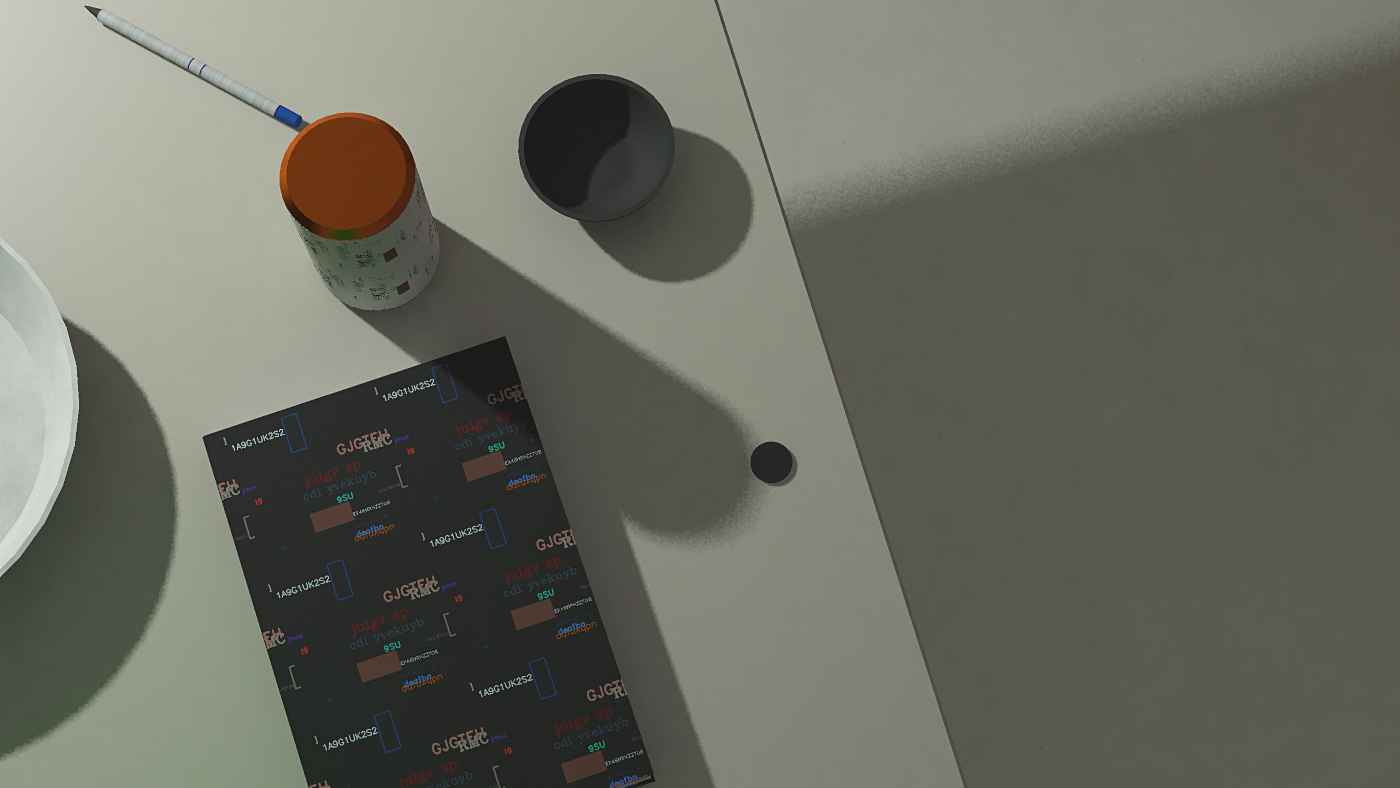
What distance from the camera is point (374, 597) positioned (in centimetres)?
127.2

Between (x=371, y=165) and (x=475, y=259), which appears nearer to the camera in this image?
(x=371, y=165)

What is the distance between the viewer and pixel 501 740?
125.2 cm

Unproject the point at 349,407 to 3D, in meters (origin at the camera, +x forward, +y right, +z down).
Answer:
(1.298, -0.178, 0.007)

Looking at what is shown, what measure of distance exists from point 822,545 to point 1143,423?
927mm

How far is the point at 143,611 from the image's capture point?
1.301 meters

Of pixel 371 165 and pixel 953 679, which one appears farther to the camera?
pixel 953 679

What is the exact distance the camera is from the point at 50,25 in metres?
1.388

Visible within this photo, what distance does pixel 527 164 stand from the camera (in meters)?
1.337

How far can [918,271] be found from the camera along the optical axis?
2216 mm

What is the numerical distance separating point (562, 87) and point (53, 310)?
0.286 meters

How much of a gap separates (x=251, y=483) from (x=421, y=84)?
0.242 m

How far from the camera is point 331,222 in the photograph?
122.8cm

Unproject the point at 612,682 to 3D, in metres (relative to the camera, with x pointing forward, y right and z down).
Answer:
(1.260, -0.043, 0.142)

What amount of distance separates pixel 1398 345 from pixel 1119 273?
24.6 centimetres

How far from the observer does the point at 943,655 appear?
2.126 meters

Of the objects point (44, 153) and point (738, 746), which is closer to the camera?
point (738, 746)
